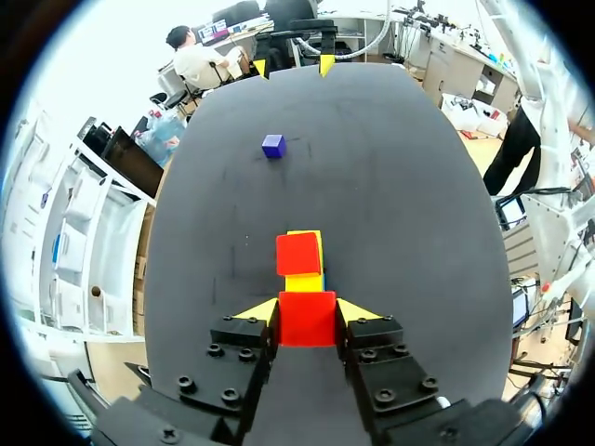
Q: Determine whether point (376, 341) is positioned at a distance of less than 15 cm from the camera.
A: Yes
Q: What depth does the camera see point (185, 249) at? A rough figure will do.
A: 0.29 m
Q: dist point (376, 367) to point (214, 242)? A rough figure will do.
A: 0.29 m
